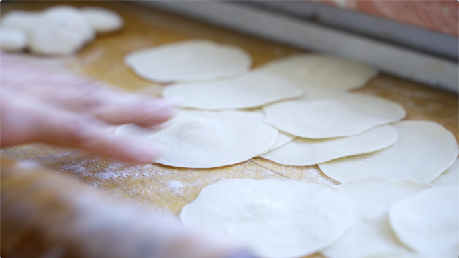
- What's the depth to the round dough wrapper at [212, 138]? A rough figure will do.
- Around 30 cm.
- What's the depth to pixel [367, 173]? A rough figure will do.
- Around 28 cm.
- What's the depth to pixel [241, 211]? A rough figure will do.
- Around 25 cm.
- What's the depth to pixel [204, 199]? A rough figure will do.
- Around 26 cm.
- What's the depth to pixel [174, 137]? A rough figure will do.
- Around 30 cm.
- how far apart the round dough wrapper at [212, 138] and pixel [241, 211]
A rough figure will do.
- Around 6 cm.
